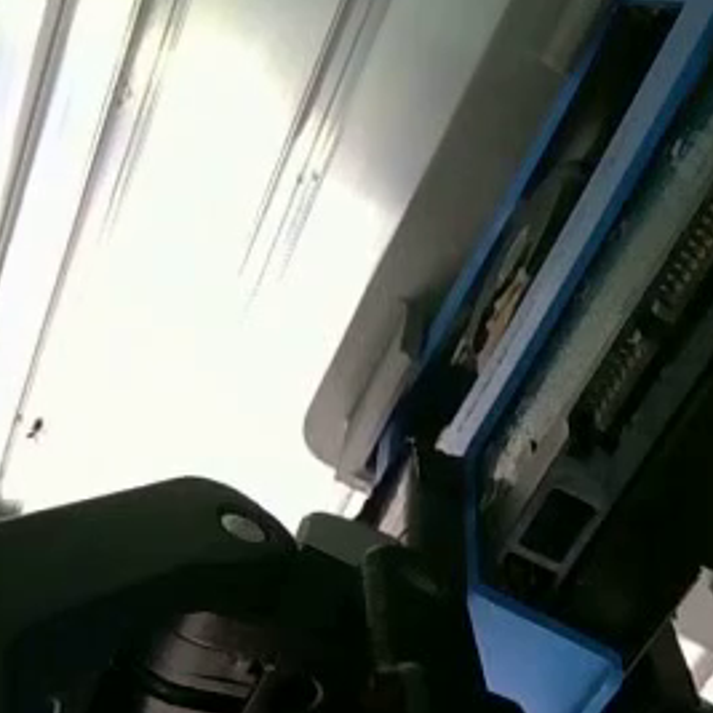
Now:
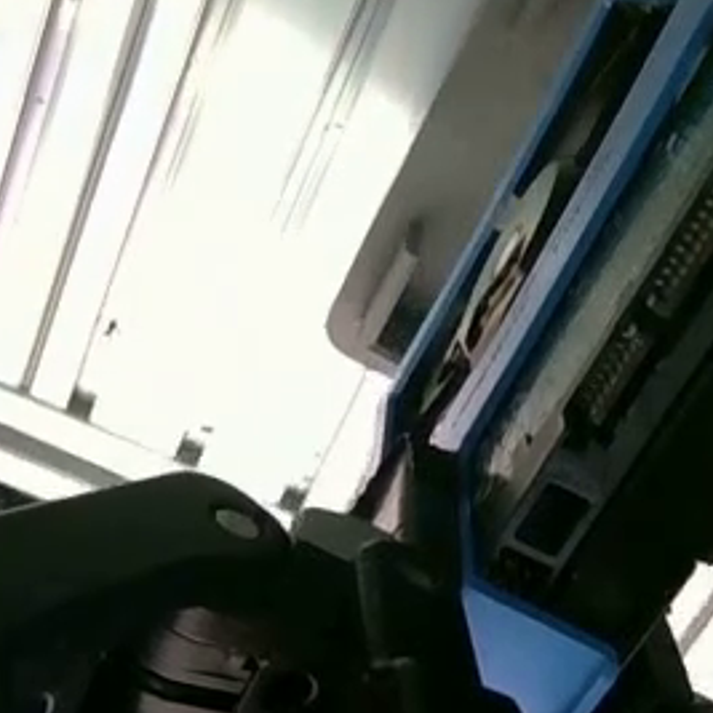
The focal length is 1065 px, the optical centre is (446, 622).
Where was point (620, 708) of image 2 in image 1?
moved
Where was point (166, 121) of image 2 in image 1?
[94, 172]
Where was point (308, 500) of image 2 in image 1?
hidden
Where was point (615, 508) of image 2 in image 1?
moved
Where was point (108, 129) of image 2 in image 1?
[18, 183]
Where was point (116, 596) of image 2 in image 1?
on the gripper
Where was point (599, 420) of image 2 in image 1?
moved
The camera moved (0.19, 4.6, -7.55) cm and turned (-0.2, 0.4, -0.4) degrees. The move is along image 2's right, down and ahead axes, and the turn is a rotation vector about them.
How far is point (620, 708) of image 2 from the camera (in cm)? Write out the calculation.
Same point in image 1: it moved, so can't triangulate
Estimated depth ≈ 13.5 cm
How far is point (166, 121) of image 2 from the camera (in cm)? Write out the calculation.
Same point in image 1: (94, 172)
Lens distortion: small
Without the rotation = (94, 172) rotated by (0.2, -0.4, 0.4) degrees = (88, 164)
Parallax in x = 88 − 166 = -78 px
Pixels from centre = 88 − 446 = -358 px
Depth = (focal length × move right − pixels from centre × move ahead) / parallax = (1065 × 0.19 − (-358) × (-7.55)) / (-78) = (202.35 − 2702.9) / (-78) = -2500.55 / (-78) = 32.1 cm
